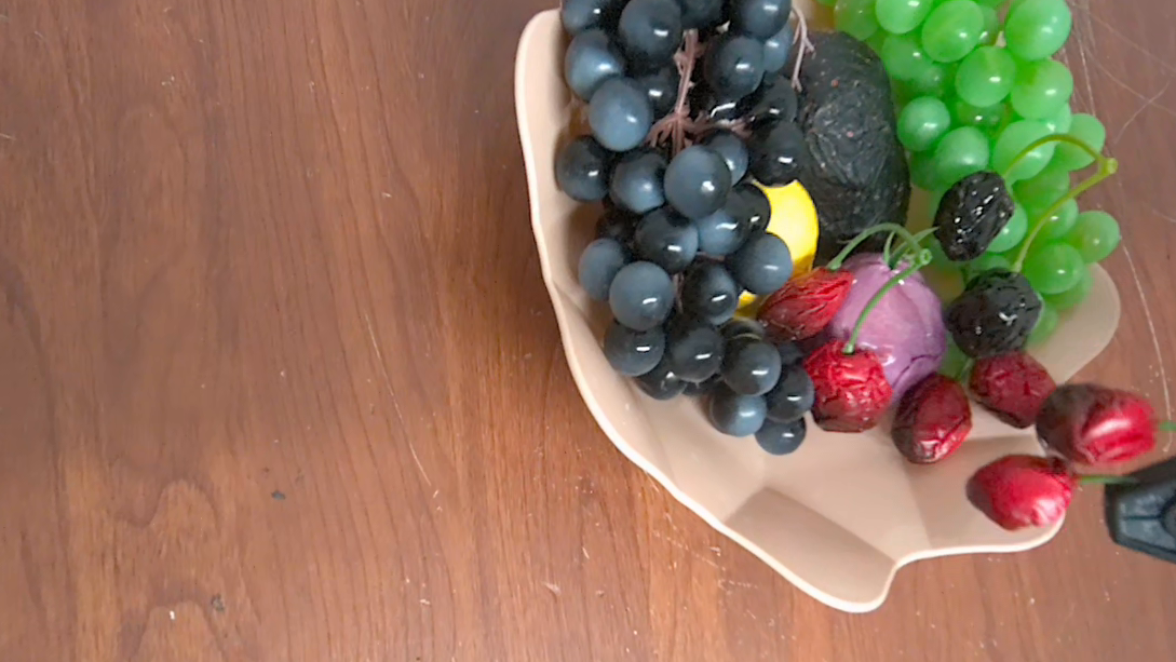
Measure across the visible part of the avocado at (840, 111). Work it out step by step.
True size ≈ 7.0 cm
Edges: (824, 33), (865, 228)
Apparent size = √((865 − 824)² + (228 − 33)²) = 199 px
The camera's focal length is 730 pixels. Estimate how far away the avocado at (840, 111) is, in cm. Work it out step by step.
Depth = focal length × true size ÷ apparent size = 730 × 7.0 ÷ 199 = 25.7 cm
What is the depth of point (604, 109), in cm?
21.6
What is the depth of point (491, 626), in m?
0.248
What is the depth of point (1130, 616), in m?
0.368
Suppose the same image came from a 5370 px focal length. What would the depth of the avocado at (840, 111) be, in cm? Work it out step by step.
Depth = focal length × true size ÷ apparent size = 5370 × 7.0 ÷ 199 = 188.9 cm
